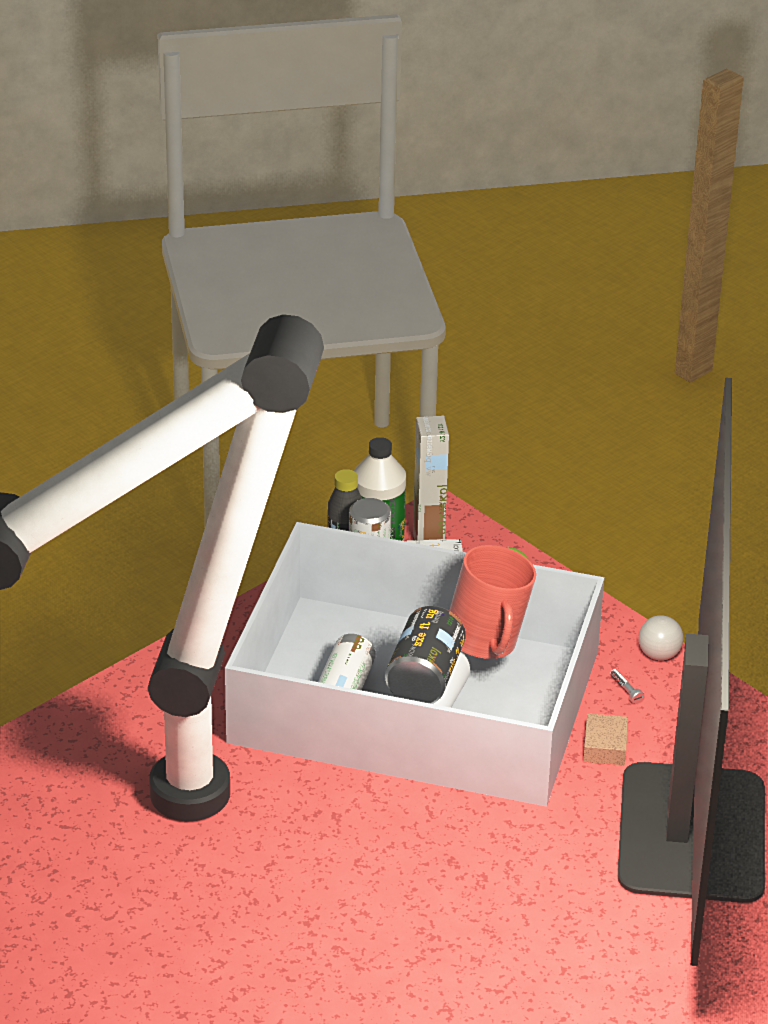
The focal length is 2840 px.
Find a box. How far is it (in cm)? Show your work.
Location: (605, 739)
Opposite edges: (585, 737), (626, 741)
Span in pixels = sqrt((626 - 585)^2 + (741 - 737)^2) = 41 px
True span ≈ 5.1 cm
Distance = focal length * true span / span in pixels = 2840 * 5.1 / 41 = 353.3 cm
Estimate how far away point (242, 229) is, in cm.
505.7
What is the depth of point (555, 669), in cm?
357.4
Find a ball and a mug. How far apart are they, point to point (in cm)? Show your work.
Ball: at (660, 637), depth ≈ 355.9 cm
Mug: at (492, 599), depth ≈ 343.1 cm
Difference in the image plane ≈ 22.2 cm
Depth difference = 355.9 - 343.1 = 12.8 cm
Total distance = sqrt(difference in the image plane^2 + depth difference^2) = sqrt(22.2^2 + 12.8^2) = 25.6 cm
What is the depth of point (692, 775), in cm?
325.3
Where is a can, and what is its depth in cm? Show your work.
Location: (425, 655)
Opposite edges: (408, 698), (444, 608)
Span in pixels = sqrt((444 - 408)^2 + (698 - 608)^2) = 97 px
True span ≈ 12.2 cm
Distance = focal length * true span / span in pixels = 2840 * 12.2 / 97 = 357.2 cm
